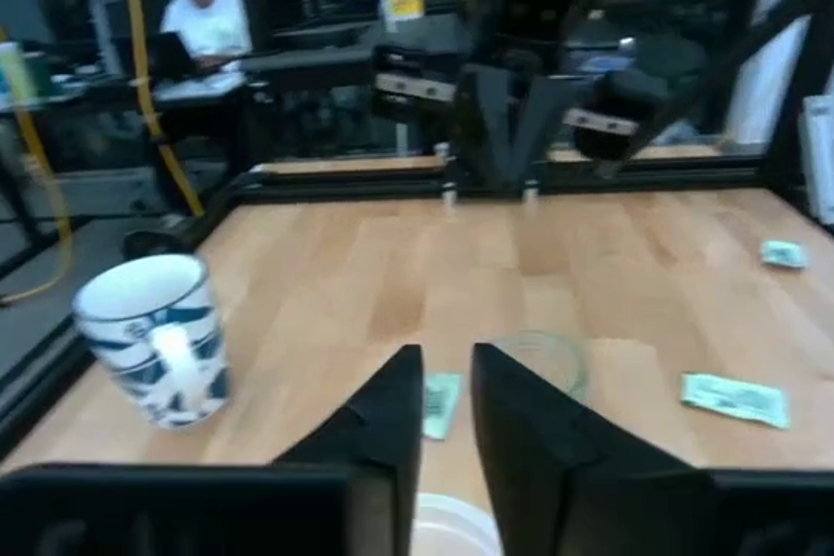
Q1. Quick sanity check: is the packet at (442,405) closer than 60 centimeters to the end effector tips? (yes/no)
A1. yes

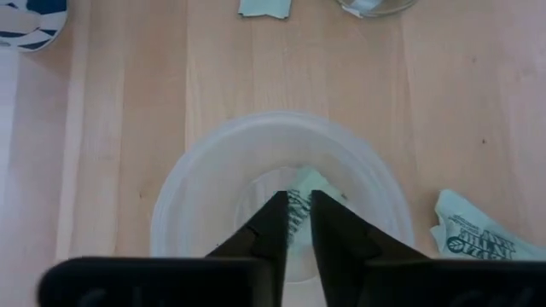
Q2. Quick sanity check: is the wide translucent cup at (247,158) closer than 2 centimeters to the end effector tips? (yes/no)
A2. no

